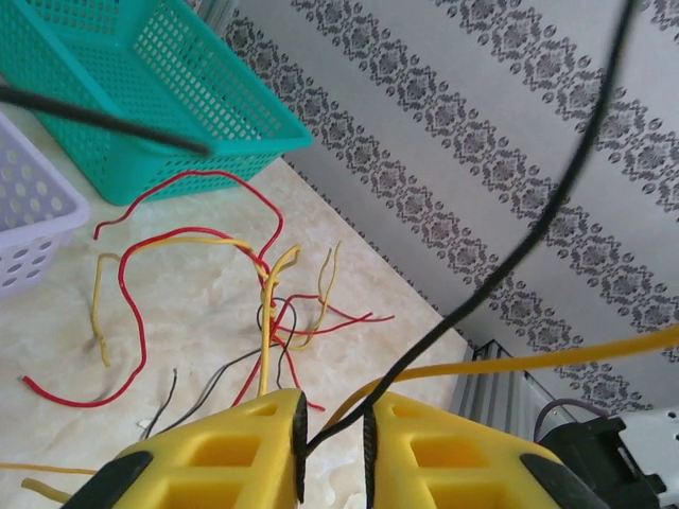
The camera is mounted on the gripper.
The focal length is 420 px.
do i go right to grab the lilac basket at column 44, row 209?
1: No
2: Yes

1

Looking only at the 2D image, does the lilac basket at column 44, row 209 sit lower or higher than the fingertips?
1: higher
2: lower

1

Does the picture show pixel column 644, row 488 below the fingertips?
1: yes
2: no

1

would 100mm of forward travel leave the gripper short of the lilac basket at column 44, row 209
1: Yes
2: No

1

